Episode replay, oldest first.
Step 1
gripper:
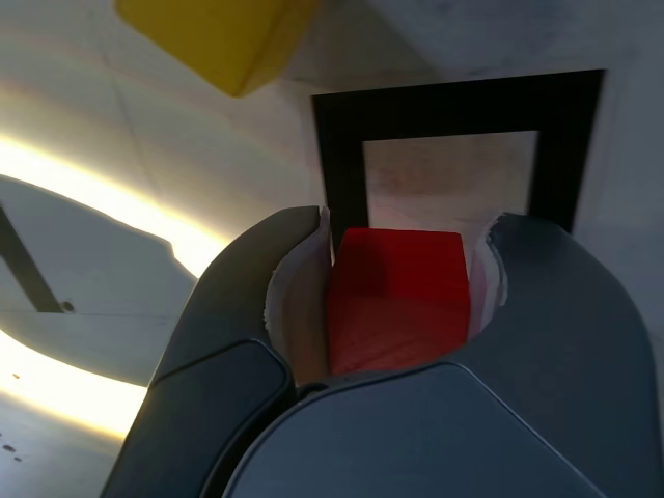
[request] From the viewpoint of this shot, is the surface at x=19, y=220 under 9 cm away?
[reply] no
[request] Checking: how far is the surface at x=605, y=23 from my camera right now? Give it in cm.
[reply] 12 cm.
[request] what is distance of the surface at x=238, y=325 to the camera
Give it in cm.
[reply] I'd say 8 cm.
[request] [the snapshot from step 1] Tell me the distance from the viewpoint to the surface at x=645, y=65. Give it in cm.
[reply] The depth is 12 cm.
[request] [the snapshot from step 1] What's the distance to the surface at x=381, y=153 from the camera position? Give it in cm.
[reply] That's 15 cm.
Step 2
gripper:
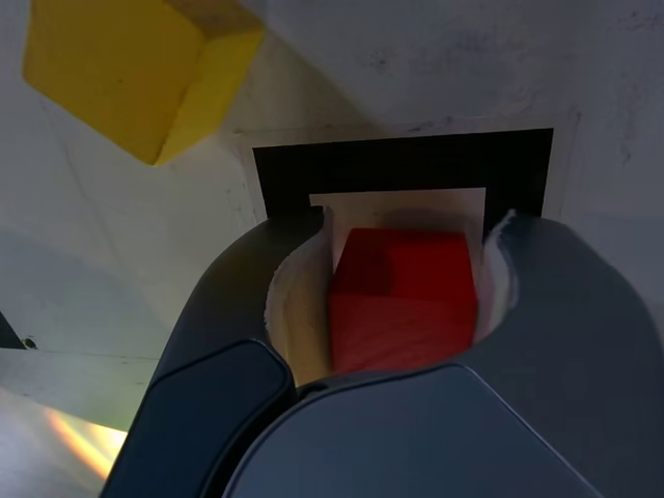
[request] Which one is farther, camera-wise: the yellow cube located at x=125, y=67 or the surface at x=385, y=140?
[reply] The surface at x=385, y=140 is more distant.
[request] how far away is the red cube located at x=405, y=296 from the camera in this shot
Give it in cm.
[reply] It's roughly 11 cm from the lens.
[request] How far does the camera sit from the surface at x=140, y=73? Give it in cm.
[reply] Looks like 10 cm.
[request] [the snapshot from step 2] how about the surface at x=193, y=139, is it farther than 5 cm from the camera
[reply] yes
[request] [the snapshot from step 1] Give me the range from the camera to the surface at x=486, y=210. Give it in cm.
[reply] Around 16 cm.
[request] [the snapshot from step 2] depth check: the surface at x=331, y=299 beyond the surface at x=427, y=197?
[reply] no
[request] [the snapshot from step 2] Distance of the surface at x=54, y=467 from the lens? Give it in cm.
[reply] The camera is 31 cm from the surface at x=54, y=467.
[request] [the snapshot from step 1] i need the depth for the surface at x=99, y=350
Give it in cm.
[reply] 25 cm from the camera.
